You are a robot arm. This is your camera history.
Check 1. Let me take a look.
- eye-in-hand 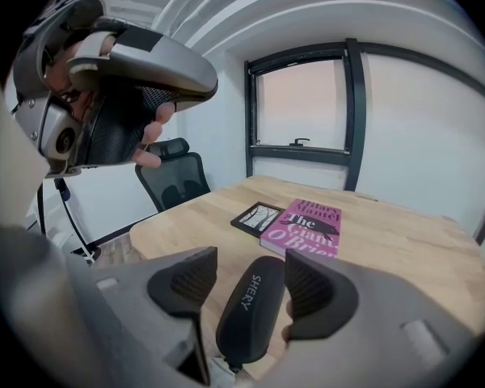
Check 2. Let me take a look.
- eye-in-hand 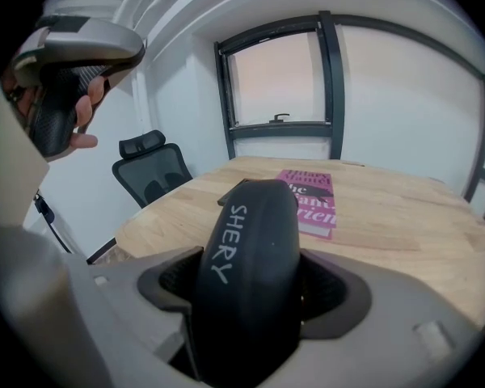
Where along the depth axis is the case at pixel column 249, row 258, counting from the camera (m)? 0.072
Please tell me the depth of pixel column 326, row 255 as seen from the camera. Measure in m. 0.075
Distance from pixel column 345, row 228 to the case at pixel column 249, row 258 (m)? 0.227
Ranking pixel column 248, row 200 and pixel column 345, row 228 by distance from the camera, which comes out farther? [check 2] pixel column 345, row 228
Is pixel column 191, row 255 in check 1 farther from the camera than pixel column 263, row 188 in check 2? no
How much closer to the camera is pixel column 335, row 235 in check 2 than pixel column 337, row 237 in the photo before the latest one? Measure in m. 0.042
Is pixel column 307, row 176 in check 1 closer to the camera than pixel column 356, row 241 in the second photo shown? no
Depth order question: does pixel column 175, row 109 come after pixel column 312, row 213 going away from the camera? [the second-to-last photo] no
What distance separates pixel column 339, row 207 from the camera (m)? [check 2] 0.239
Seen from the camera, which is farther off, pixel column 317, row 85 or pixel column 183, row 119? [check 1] pixel column 183, row 119
